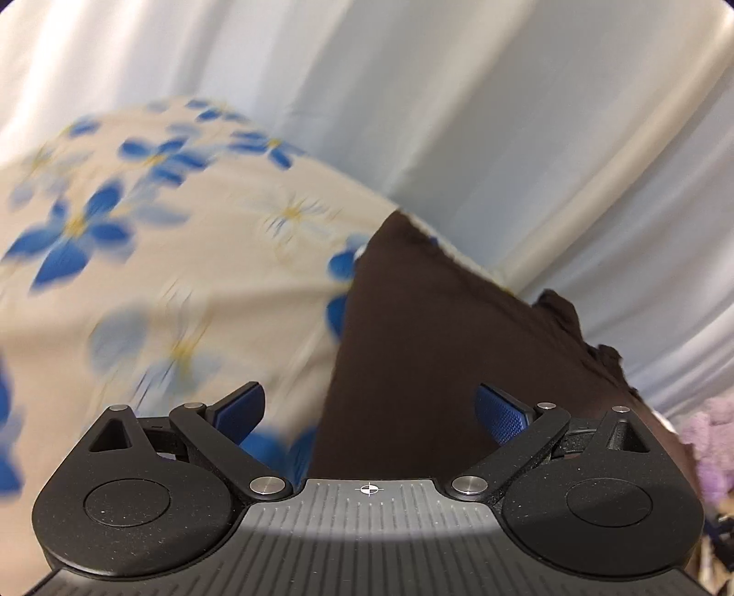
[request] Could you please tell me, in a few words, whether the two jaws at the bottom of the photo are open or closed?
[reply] Open, held apart
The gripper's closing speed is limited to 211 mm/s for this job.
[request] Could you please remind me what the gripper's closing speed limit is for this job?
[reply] The closing speed limit is 211 mm/s.
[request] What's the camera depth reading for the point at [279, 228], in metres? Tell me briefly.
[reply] Close to 0.278 metres.
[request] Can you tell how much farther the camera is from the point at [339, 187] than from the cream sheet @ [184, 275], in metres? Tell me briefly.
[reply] That's about 0.168 metres.
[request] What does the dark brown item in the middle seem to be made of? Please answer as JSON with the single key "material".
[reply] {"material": "fabric"}
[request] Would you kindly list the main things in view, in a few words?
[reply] Brown cloth, floral sheet, white curtain, pinkish-purple fluffy item, gripper
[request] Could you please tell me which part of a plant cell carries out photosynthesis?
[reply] Photosynthesis takes place in the chloroplasts.
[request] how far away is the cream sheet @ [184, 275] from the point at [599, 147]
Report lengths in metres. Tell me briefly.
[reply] Just about 0.513 metres.
